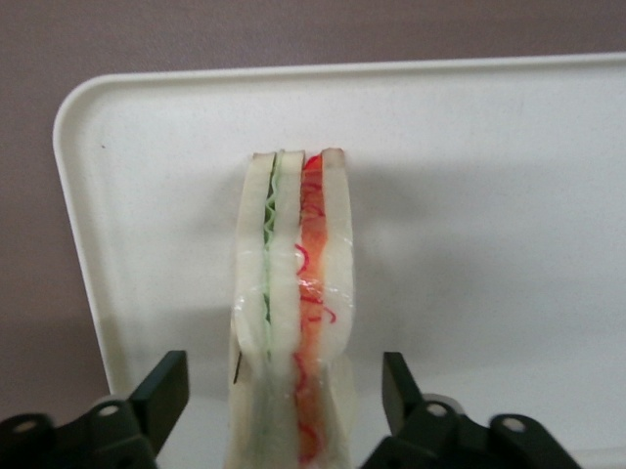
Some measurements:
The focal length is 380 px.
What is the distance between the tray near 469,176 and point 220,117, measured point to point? 13.4 centimeters
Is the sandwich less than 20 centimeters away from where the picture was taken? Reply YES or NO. YES
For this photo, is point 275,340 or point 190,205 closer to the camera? point 275,340
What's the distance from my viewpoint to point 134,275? 20.9 centimeters
